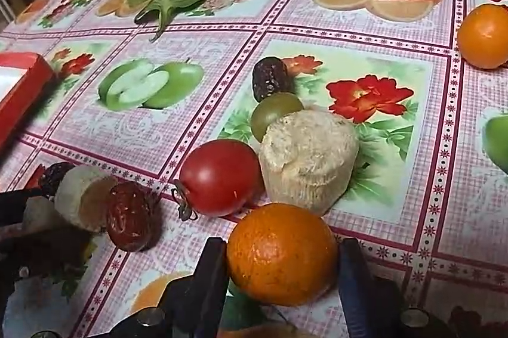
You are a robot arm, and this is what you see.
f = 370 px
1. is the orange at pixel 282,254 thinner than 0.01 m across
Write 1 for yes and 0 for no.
0
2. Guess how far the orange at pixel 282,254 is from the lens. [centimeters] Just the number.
9.8
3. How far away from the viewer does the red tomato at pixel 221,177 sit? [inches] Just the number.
5.3
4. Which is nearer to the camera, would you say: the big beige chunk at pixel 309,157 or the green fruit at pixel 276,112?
big beige chunk
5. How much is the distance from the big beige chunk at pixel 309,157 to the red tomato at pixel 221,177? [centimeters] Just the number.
3.3
